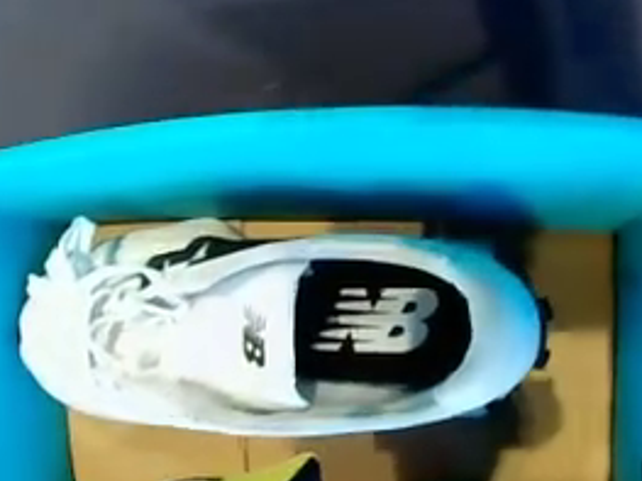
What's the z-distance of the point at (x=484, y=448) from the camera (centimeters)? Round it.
25 cm, roughly.
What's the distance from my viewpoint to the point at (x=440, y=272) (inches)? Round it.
Estimated at 7 in.
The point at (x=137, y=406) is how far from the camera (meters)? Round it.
I'd estimate 0.22 m.
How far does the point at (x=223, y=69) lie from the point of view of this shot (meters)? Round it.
Roughly 0.33 m.
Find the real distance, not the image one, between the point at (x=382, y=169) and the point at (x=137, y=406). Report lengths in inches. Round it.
Straight line: 6 in.
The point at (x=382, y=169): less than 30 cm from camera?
Yes
